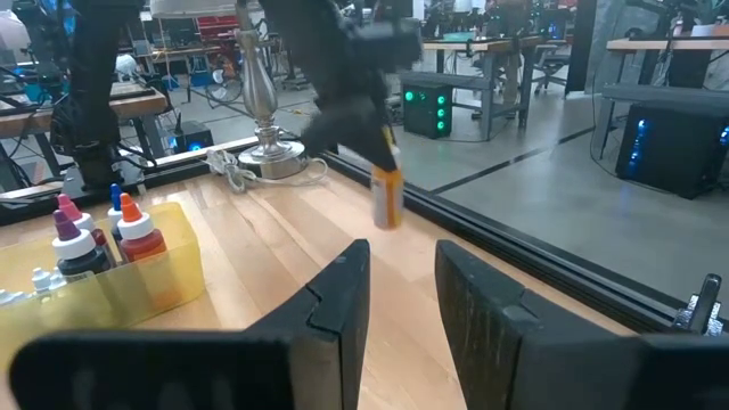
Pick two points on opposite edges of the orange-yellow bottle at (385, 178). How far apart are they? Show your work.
True span ≈ 3.3 cm
Opposite edges: (371, 178), (402, 178)
Span in pixels = 402 - 371 = 31 px
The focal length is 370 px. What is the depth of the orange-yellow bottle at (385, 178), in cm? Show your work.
Distance from the camera = focal length × true span / span in pixels = 370 × 3.3 / 31 = 39.4 cm
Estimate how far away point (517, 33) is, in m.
3.747
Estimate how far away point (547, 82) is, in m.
5.025
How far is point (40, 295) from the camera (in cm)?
29.0
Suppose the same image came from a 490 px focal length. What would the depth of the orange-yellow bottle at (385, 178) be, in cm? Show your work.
Distance from the camera = focal length × true span / span in pixels = 490 × 3.3 / 31 = 52.2 cm
